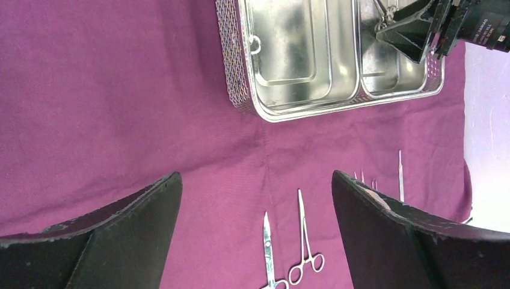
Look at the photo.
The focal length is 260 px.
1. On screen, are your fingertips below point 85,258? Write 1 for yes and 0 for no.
0
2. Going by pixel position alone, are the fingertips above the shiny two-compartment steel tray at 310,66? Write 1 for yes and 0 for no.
0
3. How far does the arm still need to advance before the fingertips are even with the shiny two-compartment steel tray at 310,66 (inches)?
8.5
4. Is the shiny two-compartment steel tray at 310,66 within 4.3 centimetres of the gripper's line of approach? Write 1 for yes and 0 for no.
0
